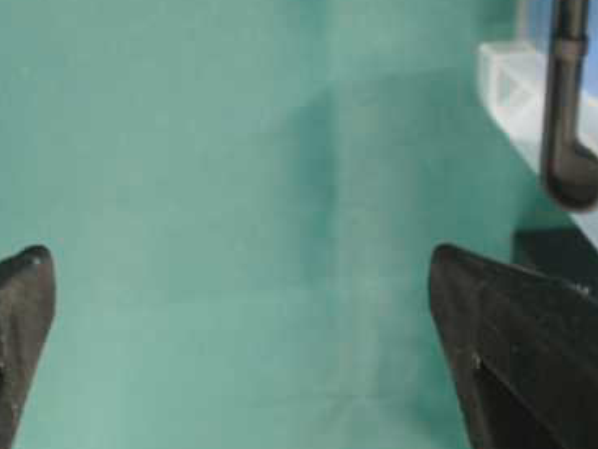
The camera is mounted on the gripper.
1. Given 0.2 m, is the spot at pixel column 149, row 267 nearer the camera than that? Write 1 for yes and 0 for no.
0
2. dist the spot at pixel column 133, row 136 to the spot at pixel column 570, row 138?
0.162 m
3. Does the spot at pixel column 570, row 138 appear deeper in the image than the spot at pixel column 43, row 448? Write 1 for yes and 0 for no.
0
